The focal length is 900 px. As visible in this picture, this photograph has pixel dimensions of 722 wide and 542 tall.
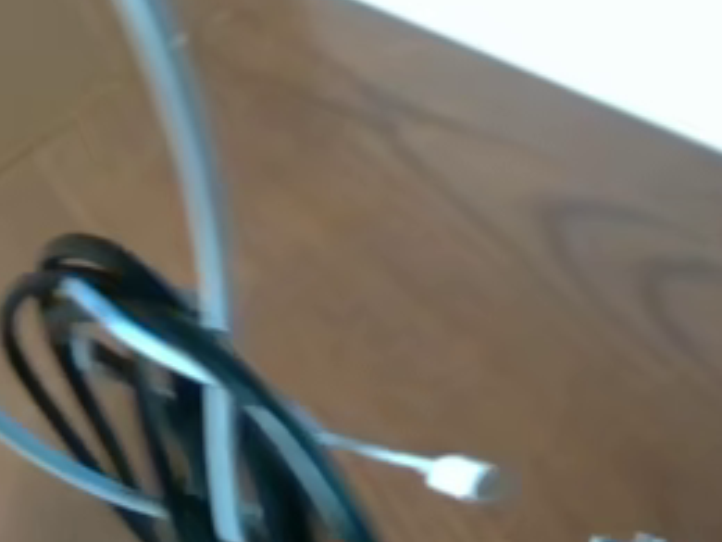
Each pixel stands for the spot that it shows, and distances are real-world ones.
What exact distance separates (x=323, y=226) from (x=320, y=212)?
0.017 m

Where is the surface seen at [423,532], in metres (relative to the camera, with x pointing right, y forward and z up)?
(0.033, 0.494, -0.143)

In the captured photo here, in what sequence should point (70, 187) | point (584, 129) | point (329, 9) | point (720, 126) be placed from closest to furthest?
point (720, 126), point (584, 129), point (70, 187), point (329, 9)

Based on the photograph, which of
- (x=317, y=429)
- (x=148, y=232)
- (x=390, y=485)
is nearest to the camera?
(x=390, y=485)

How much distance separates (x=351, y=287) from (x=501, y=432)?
0.552 feet

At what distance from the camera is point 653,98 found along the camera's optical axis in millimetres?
646

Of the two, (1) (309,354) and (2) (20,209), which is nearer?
(1) (309,354)

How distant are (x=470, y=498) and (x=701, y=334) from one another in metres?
0.160

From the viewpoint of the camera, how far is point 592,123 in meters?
0.683

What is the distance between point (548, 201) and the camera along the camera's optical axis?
640 millimetres

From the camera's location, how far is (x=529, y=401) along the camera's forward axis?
53.2 cm

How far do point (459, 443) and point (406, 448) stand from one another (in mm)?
32

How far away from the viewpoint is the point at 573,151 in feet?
2.191

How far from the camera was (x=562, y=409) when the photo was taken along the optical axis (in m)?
0.522

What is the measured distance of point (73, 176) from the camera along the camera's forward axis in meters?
0.874

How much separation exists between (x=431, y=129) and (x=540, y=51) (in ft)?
0.323

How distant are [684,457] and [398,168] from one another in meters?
0.326

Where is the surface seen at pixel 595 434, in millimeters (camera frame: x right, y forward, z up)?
(126, 505, -90)

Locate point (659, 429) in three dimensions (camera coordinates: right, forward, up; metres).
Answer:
(0.156, 0.496, -0.085)

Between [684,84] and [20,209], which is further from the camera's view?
[20,209]

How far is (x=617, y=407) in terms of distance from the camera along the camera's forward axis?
0.513m

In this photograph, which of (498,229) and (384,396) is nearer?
(384,396)

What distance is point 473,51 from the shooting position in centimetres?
79.4
